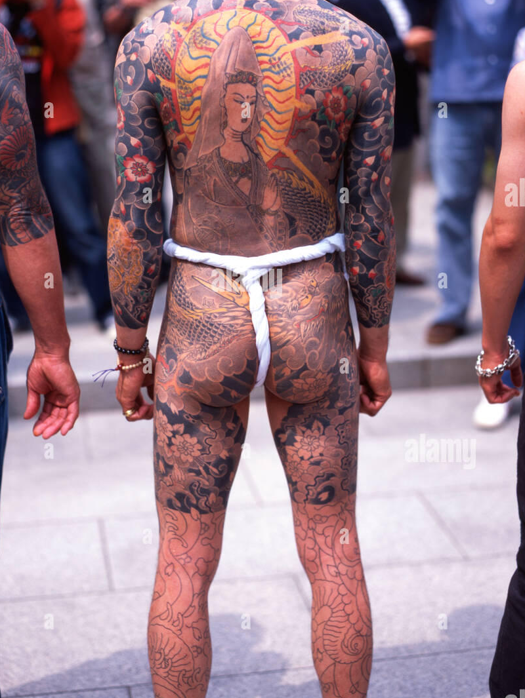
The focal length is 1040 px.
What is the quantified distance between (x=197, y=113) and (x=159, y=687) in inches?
49.9

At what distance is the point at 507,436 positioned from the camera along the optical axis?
4.53 m

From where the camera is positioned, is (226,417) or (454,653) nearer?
(226,417)

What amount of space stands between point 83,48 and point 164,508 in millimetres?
3842

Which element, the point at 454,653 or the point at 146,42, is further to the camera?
the point at 454,653

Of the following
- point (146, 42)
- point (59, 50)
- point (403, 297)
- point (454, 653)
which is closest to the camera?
point (146, 42)

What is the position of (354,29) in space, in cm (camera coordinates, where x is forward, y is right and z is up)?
(211, 19, 66)

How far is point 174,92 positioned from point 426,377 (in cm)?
324

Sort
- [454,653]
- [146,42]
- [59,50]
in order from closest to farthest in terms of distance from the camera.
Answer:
[146,42] → [454,653] → [59,50]

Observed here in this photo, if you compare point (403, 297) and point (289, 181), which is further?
point (403, 297)

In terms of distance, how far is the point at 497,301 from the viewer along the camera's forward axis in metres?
2.34

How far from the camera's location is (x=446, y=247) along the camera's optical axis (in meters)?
5.26

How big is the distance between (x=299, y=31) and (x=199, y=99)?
244 millimetres

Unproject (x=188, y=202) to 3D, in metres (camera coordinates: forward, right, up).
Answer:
(2.19, -0.16, 0.31)

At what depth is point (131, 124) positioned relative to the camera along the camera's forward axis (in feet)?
6.99

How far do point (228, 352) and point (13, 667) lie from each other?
4.51 feet

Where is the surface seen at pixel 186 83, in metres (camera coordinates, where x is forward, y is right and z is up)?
(2.08, -0.15, 0.54)

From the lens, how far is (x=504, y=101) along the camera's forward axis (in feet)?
7.06

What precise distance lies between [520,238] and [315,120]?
53cm

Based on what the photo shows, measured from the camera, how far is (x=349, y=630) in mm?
2346

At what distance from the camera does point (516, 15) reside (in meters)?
4.84

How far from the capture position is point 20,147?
211 cm

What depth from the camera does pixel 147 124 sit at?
2.13 metres
